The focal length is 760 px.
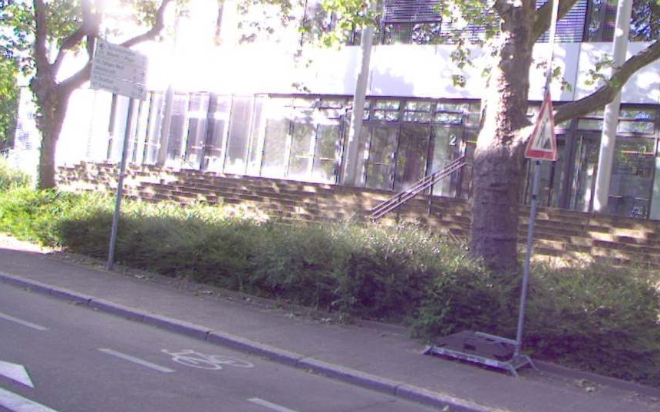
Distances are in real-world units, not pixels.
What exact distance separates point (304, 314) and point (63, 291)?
3252 millimetres

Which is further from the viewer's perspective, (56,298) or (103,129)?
(103,129)

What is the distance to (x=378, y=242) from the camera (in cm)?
1030

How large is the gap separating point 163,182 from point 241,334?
1666 cm

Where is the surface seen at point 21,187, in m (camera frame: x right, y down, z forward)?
(-6.77, -0.38, 17.86)

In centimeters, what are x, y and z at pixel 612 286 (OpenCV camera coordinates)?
(364, 100, 940)

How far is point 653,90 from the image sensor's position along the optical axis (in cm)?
2014

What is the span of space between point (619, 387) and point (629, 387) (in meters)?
0.11

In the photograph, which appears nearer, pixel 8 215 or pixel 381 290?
pixel 381 290

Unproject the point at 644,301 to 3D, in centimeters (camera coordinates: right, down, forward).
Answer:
(384, 112, 884)

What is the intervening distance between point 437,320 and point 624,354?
2258 millimetres

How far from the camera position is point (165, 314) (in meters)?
9.77

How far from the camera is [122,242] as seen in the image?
13124mm

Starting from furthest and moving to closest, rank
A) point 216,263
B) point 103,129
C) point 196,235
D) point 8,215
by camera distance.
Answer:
point 103,129, point 8,215, point 196,235, point 216,263

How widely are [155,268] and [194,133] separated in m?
27.0

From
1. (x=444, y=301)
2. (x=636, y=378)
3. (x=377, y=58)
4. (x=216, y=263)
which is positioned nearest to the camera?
(x=636, y=378)

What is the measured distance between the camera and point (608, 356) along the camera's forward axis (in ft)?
26.2

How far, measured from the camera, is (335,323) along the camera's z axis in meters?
10.1

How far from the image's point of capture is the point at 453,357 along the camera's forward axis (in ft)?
27.3

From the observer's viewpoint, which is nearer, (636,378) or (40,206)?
(636,378)

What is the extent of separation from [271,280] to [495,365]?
385 centimetres

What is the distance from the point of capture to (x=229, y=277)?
11836mm

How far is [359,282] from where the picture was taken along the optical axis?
1002 centimetres
